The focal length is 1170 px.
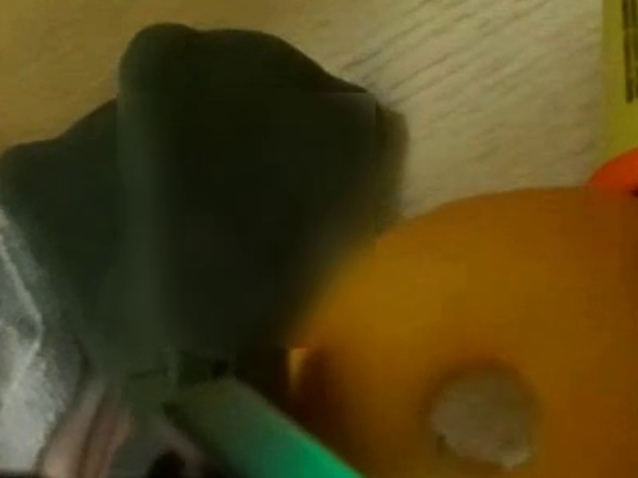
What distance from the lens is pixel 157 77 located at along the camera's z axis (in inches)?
10.23

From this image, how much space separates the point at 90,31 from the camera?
1.144 feet

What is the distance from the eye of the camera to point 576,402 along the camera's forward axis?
140mm

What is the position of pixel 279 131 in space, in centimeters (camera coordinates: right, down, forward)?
(-0.9, -2.5, 27.0)

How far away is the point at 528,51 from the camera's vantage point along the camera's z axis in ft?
0.909

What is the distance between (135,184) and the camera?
251mm

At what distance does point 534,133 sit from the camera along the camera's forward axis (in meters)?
0.273

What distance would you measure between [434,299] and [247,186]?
0.114m

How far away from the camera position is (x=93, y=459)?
0.271 m

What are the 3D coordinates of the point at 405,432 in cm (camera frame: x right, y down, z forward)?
(1.1, 2.4, 14.7)

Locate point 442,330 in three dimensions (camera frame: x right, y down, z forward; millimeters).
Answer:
(16, 11, 148)

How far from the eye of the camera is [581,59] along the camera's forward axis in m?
0.270

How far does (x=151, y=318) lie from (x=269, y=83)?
0.220ft

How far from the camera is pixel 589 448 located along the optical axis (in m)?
0.139
